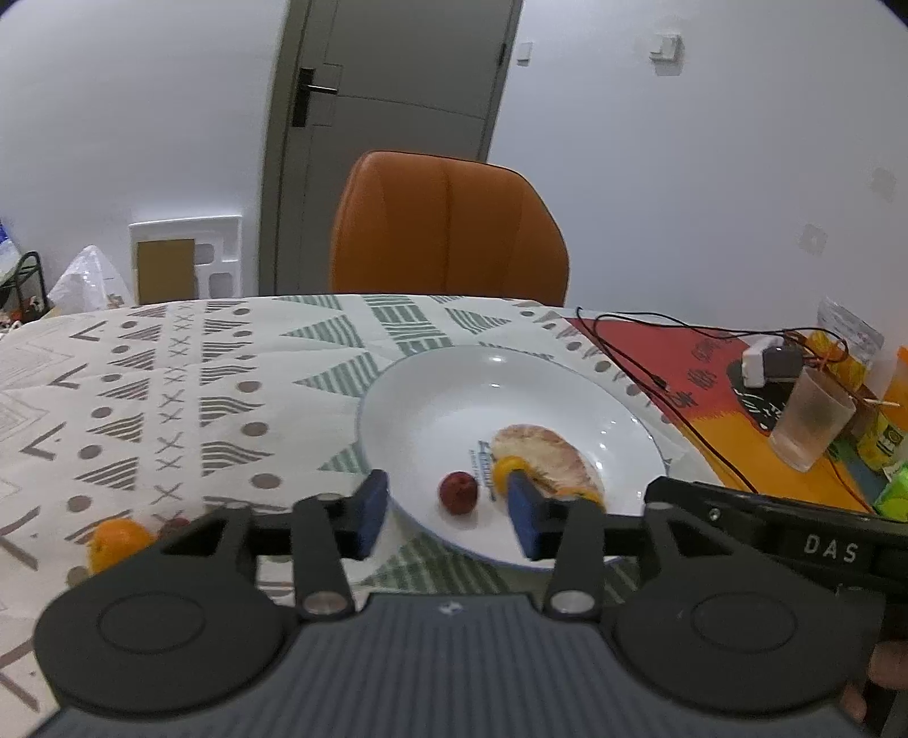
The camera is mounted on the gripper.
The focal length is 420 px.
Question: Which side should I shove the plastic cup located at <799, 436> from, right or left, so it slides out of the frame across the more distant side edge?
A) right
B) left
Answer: A) right

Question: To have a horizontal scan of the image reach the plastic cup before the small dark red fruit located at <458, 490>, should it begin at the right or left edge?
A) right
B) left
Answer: A) right

